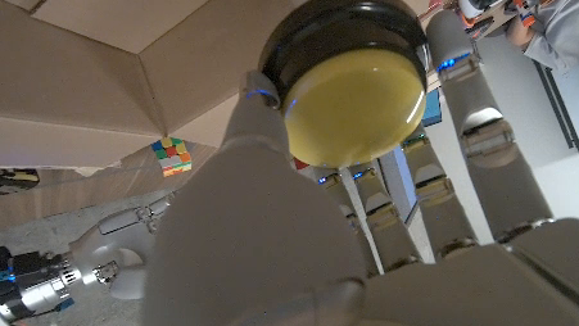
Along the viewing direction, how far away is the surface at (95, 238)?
427 millimetres
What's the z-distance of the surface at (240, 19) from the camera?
323 millimetres
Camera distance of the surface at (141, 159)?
678 millimetres
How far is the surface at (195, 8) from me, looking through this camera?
341 millimetres
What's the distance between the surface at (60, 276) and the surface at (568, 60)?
1892 millimetres
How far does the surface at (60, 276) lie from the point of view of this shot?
414 millimetres
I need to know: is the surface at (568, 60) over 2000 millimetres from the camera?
no
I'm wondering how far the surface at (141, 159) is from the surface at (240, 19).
464 millimetres
